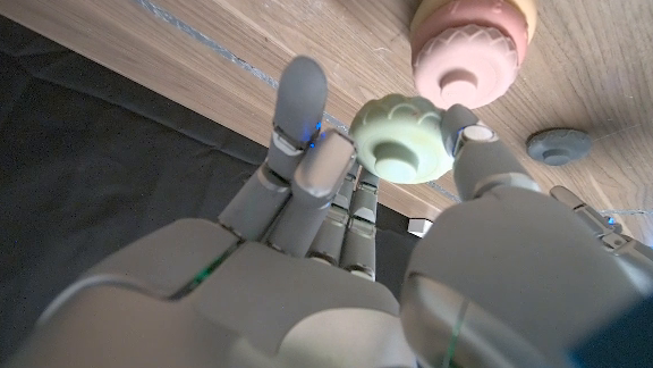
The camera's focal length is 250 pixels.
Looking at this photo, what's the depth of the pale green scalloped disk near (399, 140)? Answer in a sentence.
That's 12.7 cm.
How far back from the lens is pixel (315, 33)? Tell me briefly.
Somewhere near 26.9 cm.
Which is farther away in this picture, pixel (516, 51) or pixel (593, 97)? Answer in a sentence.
Pixel (593, 97) lies farther out.
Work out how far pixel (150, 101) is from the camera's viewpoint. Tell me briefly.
51.3 cm.
